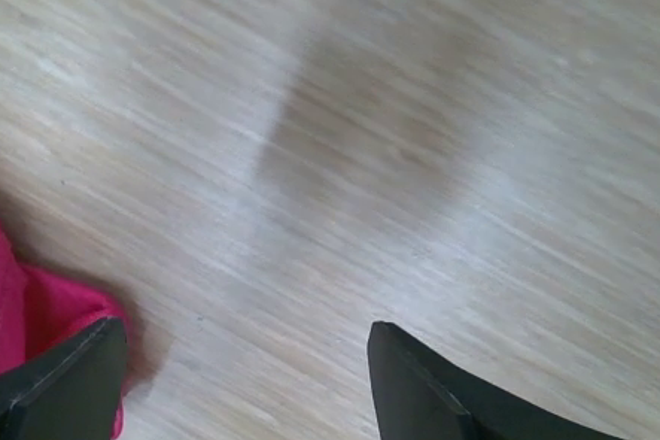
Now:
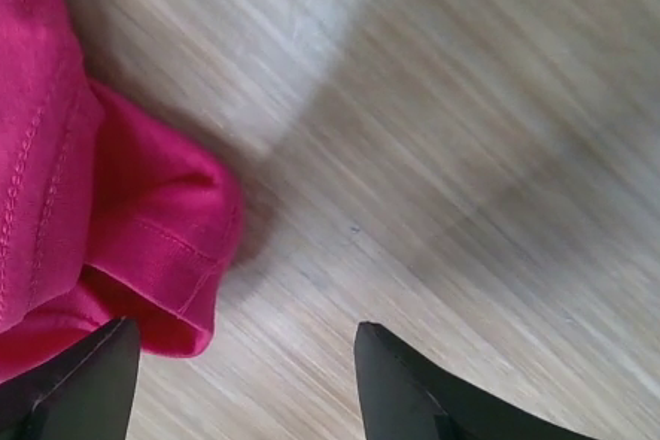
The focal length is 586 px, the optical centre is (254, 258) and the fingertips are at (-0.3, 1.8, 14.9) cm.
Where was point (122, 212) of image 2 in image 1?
[47, 339]
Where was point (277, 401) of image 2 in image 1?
out of view
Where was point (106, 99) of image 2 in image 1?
[28, 271]
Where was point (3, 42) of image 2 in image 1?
out of view
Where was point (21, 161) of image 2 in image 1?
out of view
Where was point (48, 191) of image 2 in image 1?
out of view
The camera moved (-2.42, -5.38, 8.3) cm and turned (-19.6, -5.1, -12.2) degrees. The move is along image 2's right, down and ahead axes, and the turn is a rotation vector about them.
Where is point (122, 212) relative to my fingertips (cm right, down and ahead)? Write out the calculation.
Same point in image 1: (47, 339)
Lens distortion: small
With the camera's turn undone = (47, 339) rotated by (19.6, 5.1, 12.2) degrees = (109, 98)
Disparity in y = 98 - 212 = -114 px
Pixels from centre = 98 - 258 = -160 px
Depth = (focal length * move down - pixels from centre * move ahead) / disparity = (586 * (-5.38) - (-160) * 8.3) / (-114) = (-3152.68 - (-1328)) / (-114) = -1824.68 / (-114) = 16.0 cm
Right of the camera = (x - centre x) * depth / focal length = (122 - 254) * 16.0 / 586 = -3.6 cm
Down from the camera = (y - centre y) * depth / focal length = (212 - 258) * 16.0 / 586 = -1.3 cm
Offset = (right, down, depth) - fingertips = (-3.6, -1.3, 16.0) - (-0.3, 1.8, 14.9) = (-3.3, -3.1, 1.1) cm
If I closed now, would that point be between the fingertips? no
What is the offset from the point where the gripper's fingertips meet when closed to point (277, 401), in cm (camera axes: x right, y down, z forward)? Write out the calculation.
Same point in image 1: out of view, so can't triangulate
Depth by eye ≈ 22.5 cm
Right of the camera = (x - centre x) * depth / focal length = (277 - 254) * 22.5 / 586 = 0.9 cm
Down from the camera = (y - centre y) * depth / focal length = (401 - 258) * 22.5 / 586 = 5.5 cm
Offset = (right, down, depth) - fingertips = (0.9, 5.5, 22.5) - (-0.3, 1.8, 14.9) = (1.2, 3.7, 7.6) cm
If I closed now, would that point be between the fingertips? no
